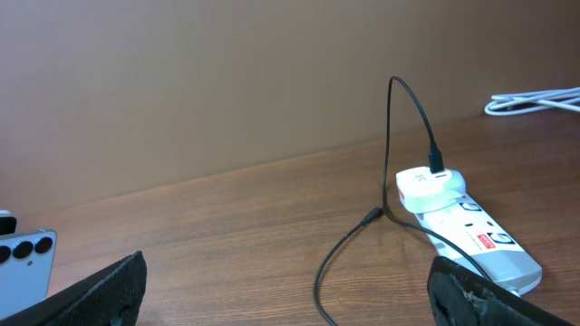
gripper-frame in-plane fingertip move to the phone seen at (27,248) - 8.5 inches to the left; 3.7 inches down
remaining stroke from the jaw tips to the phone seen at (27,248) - 4.6 inches
